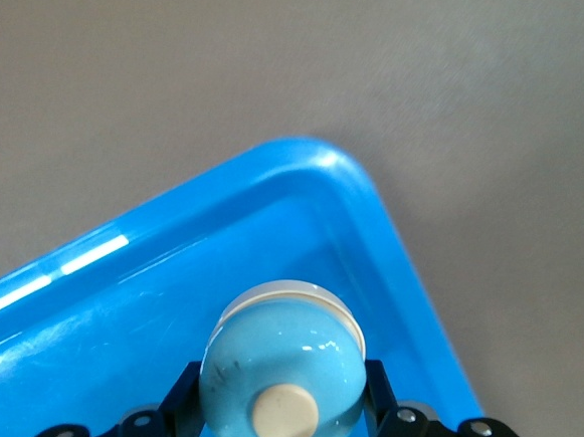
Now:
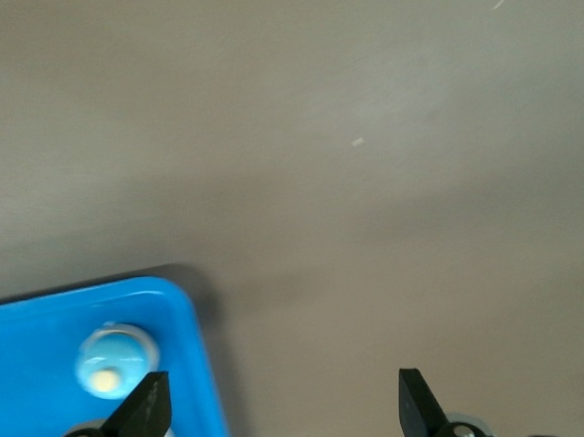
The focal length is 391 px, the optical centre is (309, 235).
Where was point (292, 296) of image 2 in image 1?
[531, 146]
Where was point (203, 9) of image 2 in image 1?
out of view
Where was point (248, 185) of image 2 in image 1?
out of view
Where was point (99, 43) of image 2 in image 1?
out of view
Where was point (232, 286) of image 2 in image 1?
[423, 153]
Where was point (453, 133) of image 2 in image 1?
out of view
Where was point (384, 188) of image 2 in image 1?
out of view
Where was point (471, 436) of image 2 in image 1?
on the gripper
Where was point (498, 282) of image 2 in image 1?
out of view
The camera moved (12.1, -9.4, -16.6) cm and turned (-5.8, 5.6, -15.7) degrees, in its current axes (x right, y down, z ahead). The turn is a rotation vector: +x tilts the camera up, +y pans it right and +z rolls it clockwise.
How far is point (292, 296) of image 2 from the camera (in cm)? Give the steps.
Same point in image 1: (531, 146)
Lens distortion: small
Corrected for the turn = (531, 146) rotated by (5.8, -5.6, 15.7) degrees = (507, 167)
Shift in x = 507 − 292 = 215 px
Pixels from centre = 507 − 309 = 198 px
Depth = (focal length × move right − pixels from centre × move ahead) / shift = (391 × 12.1 − 198 × (-16.6)) / 215 = (4731.1 − (-3286.8)) / 215 = 8017.9 / 215 = 37.3 cm
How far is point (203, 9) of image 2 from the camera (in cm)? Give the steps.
Same point in image 1: out of view, so can't triangulate
Depth by eye ≈ 31.2 cm
